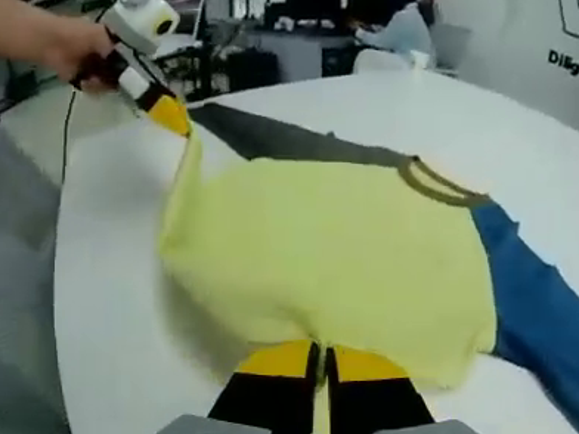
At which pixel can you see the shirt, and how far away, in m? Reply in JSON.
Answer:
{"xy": [328, 253], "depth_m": 0.283}

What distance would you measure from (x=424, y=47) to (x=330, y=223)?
6.844ft

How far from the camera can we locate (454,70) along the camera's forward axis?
1.82m

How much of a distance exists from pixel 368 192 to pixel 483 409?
26.4 centimetres

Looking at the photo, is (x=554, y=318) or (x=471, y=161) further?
(x=471, y=161)

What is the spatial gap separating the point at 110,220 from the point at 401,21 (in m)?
2.15

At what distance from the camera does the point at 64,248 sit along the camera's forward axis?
0.973 feet

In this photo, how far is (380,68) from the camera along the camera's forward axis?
187.0 centimetres

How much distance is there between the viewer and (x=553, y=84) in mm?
1598

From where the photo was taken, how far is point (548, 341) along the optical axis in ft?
0.58

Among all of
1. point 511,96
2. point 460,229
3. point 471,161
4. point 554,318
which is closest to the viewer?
point 554,318

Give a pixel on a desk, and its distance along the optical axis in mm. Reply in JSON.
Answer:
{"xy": [313, 53], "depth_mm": 2078}

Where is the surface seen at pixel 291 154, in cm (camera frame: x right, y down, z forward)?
(0.3, -8.8, 43.6)

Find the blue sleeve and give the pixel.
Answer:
(572, 356)

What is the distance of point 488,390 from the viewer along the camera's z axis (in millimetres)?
163

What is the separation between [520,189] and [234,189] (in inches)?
15.69

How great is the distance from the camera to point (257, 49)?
2586 mm

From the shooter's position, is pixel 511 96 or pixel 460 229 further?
pixel 511 96

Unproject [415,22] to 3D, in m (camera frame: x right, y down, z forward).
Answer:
(0.842, -1.328, 1.709)

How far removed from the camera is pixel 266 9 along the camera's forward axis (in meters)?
2.44
